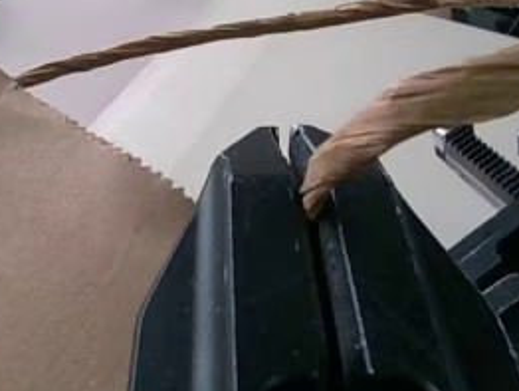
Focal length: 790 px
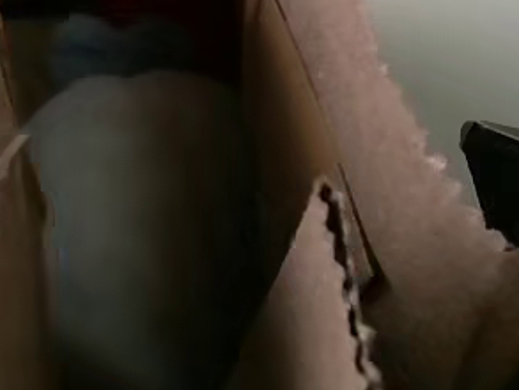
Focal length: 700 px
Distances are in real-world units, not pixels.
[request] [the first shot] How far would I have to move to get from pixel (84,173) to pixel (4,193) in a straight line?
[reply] About 1.2 cm apart.
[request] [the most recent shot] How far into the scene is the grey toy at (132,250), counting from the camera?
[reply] That's 9.2 cm.
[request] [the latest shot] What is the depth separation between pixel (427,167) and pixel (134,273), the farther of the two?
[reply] by 2.5 cm
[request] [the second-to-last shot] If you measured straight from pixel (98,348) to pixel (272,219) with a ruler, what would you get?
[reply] About 4.3 cm, straight-line.
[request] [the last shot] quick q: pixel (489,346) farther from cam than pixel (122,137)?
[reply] no
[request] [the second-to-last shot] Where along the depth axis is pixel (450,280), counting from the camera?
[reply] Maybe 6.9 cm.
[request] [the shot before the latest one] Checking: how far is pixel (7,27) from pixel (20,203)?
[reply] The distance is about 45.8 cm.
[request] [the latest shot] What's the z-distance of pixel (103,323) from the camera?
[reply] Roughly 8.7 cm from the viewpoint.
